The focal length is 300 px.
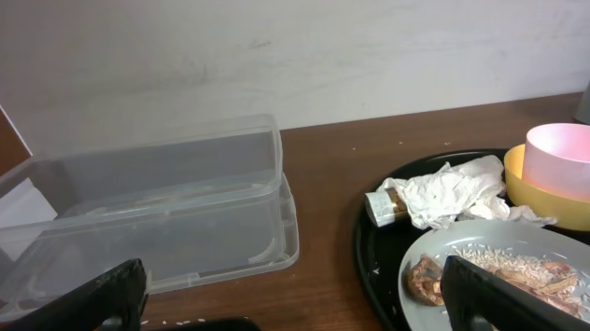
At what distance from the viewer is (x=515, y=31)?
0.55m

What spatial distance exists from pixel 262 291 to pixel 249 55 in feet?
1.37

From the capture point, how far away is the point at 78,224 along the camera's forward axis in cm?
24.9

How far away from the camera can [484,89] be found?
1.965 ft

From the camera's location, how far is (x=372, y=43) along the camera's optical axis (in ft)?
1.80

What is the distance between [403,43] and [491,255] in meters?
0.41

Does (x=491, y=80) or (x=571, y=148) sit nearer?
(x=571, y=148)

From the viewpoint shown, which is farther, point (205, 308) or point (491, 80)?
point (491, 80)

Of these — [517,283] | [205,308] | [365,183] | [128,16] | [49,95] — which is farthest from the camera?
[49,95]

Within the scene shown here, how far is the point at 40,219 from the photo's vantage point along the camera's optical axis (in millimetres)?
375

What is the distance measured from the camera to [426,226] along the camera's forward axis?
11.99 inches

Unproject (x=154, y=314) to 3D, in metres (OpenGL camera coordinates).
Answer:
(-0.133, -0.142, -0.285)

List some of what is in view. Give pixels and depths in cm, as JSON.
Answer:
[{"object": "brownish wrapper scrap", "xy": [389, 199], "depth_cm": 33.2}]

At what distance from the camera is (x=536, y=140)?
1.009 feet

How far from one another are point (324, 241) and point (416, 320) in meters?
0.13

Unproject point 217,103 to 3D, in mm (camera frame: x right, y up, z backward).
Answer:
(-152, 122, -595)

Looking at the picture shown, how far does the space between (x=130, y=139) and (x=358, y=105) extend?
0.47m

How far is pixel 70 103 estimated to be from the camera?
58.4cm
